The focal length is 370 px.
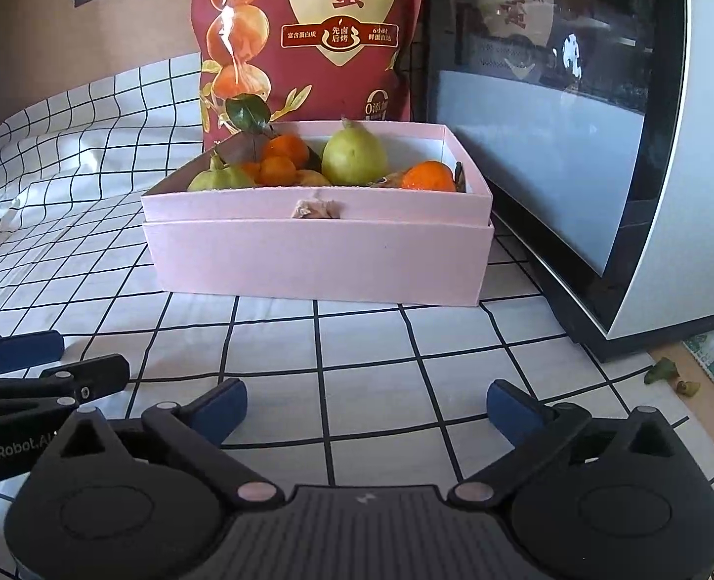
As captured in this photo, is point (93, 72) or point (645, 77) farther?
point (93, 72)

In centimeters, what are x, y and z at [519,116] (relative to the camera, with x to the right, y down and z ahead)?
(11.1, -12.0, 21.6)

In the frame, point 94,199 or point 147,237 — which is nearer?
point 147,237

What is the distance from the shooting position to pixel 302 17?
0.992 ft

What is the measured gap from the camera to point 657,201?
106 millimetres

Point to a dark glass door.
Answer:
[609,137]

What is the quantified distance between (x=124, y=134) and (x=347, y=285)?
45.2 cm

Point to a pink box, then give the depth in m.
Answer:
[313,261], 0.200 m

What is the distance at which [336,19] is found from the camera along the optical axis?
0.302 m

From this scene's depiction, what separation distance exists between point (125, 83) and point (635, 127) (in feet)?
1.952

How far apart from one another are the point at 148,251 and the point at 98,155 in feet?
0.979

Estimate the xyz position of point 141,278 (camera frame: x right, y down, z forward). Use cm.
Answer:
(-14.4, -0.8, 21.6)

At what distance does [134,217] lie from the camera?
33.4 centimetres

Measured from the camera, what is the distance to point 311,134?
0.341m

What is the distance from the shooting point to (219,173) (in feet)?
0.656

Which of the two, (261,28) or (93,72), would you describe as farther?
(93,72)

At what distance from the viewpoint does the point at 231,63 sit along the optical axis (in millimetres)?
341

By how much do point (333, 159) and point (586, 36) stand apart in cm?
21.0

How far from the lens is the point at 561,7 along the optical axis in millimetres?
137
